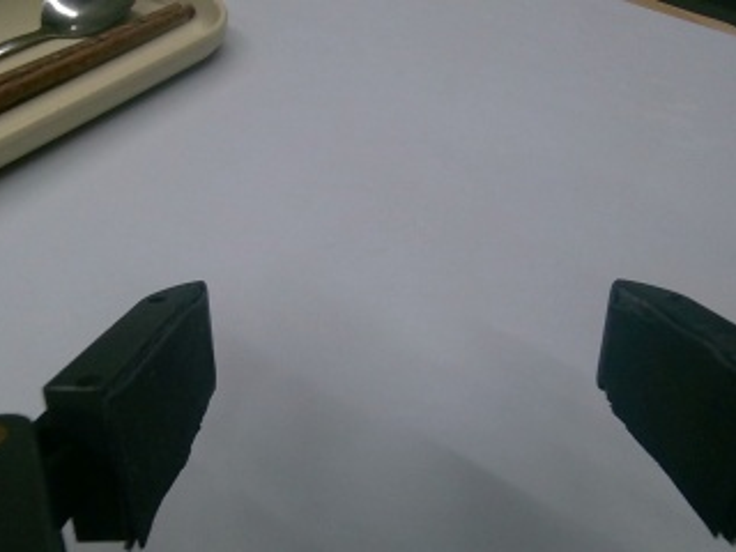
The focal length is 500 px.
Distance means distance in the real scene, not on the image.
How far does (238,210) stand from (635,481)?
0.14m

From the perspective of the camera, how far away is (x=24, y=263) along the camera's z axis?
0.14 m

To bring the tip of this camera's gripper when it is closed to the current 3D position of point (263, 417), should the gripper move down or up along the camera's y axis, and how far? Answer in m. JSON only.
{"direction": "down", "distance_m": 0.028}

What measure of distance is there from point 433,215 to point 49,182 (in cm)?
12.8

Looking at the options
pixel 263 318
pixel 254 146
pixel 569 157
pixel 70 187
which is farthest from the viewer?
pixel 569 157

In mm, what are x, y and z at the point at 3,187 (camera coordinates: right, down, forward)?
(-115, -28, 156)

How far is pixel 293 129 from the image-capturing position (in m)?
0.20

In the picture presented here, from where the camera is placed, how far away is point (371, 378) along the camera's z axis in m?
0.13

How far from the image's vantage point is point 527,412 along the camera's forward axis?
0.13 metres

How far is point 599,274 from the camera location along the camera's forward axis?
0.17m

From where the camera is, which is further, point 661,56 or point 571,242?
point 661,56

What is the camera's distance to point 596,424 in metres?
0.13

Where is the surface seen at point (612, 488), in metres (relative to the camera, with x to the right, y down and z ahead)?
(0.061, 0.053, 0.124)

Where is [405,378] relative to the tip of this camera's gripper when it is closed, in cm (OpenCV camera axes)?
(0.3, 2.1, 2.2)

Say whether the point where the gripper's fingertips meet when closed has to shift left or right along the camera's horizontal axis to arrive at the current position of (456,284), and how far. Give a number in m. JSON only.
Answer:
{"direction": "right", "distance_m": 0.020}

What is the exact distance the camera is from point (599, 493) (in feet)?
0.40

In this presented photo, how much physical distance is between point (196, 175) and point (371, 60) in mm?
116

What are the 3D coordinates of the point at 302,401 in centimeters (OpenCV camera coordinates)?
(-1.7, 3.2, 12.6)

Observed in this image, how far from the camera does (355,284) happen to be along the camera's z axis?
15.2 cm

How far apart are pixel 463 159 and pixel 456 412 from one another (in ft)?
0.36

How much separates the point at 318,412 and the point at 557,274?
94 mm

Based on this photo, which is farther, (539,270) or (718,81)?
(718,81)

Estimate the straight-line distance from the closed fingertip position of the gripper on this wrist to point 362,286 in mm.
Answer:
41

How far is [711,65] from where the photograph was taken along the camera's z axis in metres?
0.30

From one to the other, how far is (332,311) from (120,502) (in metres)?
0.09

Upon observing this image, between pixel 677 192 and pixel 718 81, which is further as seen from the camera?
pixel 718 81

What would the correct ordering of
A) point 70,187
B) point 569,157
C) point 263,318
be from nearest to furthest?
1. point 263,318
2. point 70,187
3. point 569,157
